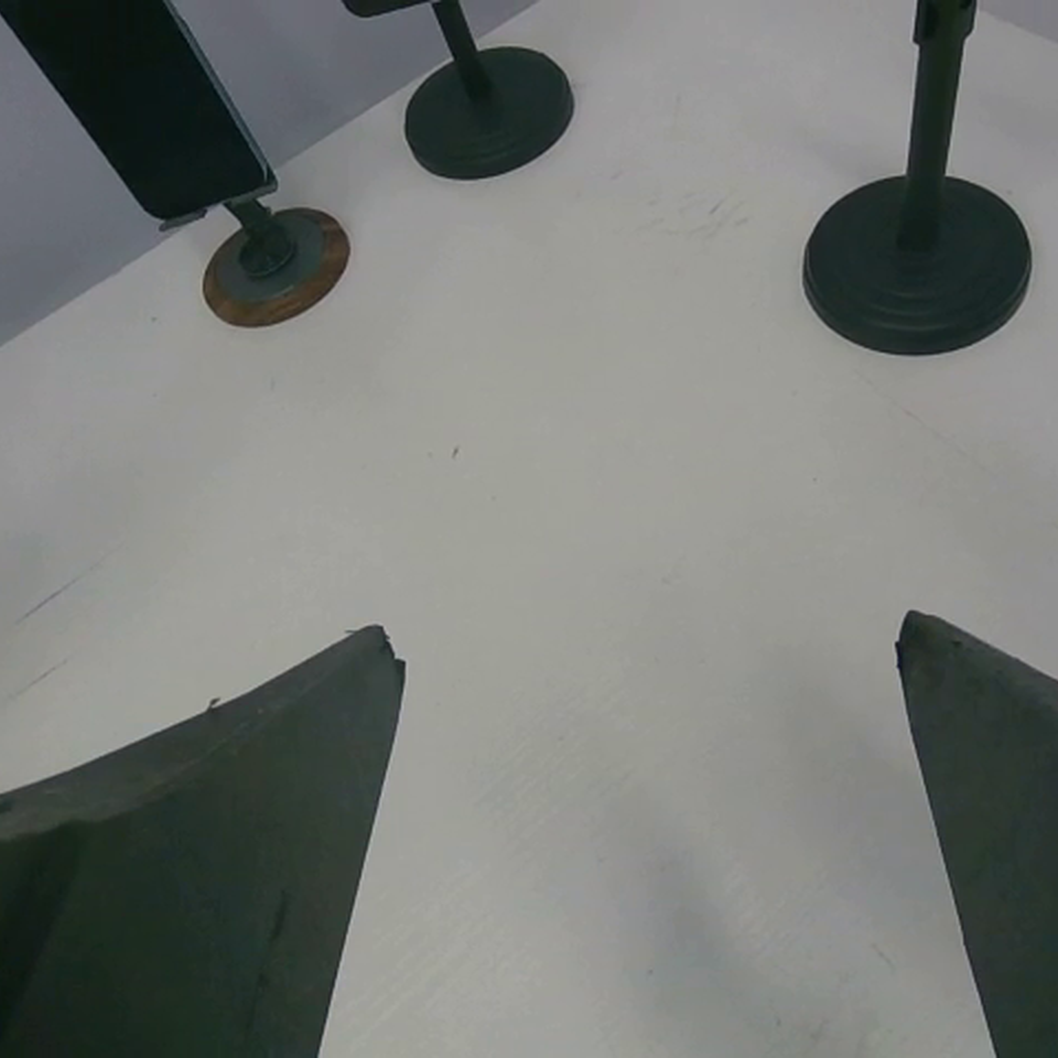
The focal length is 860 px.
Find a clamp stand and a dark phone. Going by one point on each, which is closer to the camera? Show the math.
Clamp stand: pixel (285, 258), depth ~ 51.2 cm
Dark phone: pixel (122, 60), depth ~ 40.8 cm
Depths: 40.8 < 51.2
Answer: dark phone
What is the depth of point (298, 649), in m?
0.401
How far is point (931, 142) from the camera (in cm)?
37.1
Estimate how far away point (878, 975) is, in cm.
30.1
